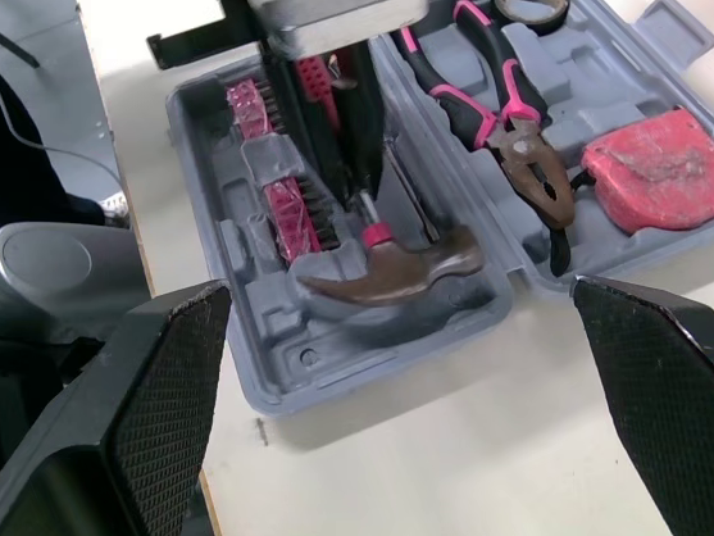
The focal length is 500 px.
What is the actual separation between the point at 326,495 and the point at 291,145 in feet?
0.56

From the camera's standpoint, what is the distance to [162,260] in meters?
0.26

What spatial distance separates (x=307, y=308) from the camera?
229 mm

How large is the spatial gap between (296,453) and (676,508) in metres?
0.16

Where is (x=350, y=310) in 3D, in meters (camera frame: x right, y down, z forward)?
(-0.003, 0.019, 0.227)

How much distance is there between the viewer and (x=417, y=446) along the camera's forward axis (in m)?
0.21

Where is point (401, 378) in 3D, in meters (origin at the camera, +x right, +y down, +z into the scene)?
(0.019, 0.048, 0.218)

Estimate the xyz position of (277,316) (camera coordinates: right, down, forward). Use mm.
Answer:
(-37, 22, 231)

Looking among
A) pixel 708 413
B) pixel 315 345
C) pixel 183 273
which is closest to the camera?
pixel 708 413

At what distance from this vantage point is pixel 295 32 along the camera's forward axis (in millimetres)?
116

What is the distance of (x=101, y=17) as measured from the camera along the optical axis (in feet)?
1.17

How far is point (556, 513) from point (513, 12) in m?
0.26

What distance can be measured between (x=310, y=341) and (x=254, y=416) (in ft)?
0.13

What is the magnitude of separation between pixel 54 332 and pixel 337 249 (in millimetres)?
244

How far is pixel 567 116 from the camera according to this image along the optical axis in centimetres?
25.7

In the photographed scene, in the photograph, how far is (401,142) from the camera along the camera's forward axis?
0.26 m

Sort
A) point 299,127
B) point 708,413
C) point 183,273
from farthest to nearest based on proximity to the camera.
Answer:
point 183,273 > point 299,127 > point 708,413

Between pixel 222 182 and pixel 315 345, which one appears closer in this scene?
pixel 315 345

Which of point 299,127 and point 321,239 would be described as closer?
point 299,127

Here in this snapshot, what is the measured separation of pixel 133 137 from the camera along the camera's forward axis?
30.4 cm

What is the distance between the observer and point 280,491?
0.676ft

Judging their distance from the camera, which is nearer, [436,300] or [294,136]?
[294,136]
